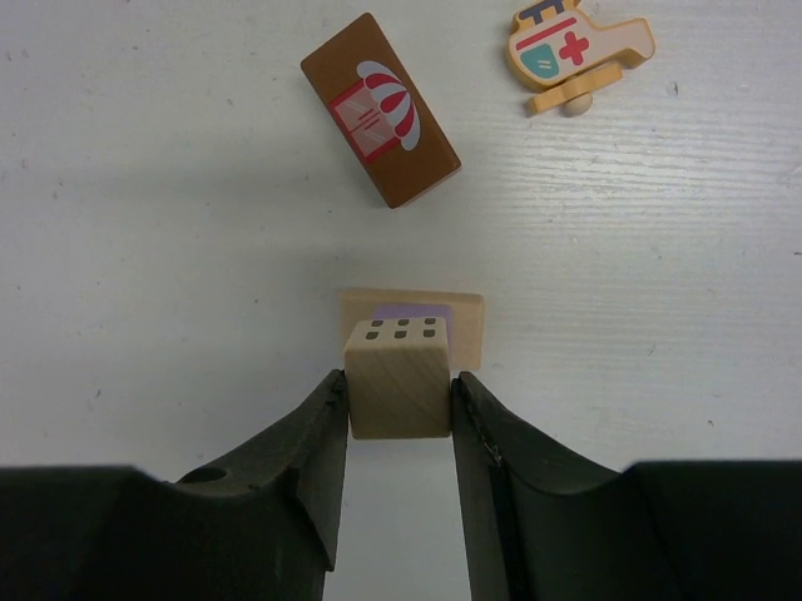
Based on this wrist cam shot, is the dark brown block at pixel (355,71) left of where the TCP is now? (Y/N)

Y

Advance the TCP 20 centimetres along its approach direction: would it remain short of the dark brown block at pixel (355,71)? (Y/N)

N

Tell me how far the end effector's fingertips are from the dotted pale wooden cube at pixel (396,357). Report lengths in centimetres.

1.4 centimetres

